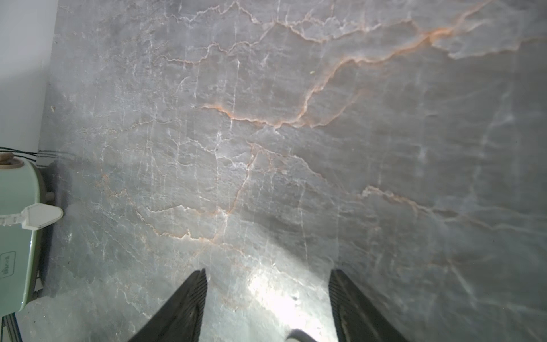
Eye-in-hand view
The estimated depth of point (108, 65) from the camera is 0.222m.
The front-to-back separation from point (131, 325) back to point (95, 189) is 0.043m.
The camera sees point (231, 331) at a depth of 0.128m.
Of point (242, 38) and point (320, 296), the one in front from the camera's view is point (320, 296).
The z-distance from the camera to point (332, 148) is 0.099m.
